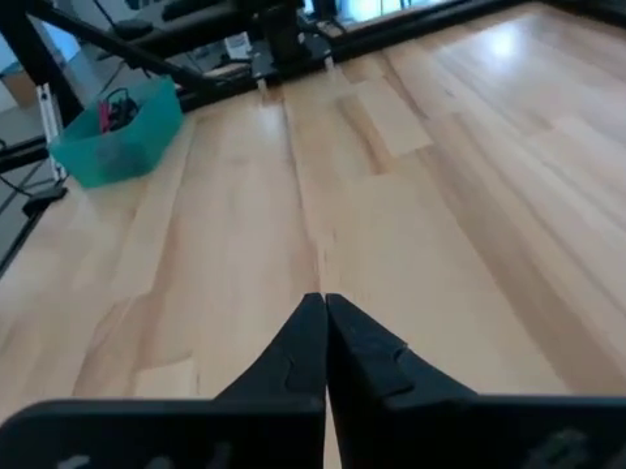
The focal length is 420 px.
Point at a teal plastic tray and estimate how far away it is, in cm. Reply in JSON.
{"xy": [111, 156], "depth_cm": 52.4}
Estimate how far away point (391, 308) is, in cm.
27.4
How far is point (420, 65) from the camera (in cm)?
55.5
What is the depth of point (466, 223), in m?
0.312
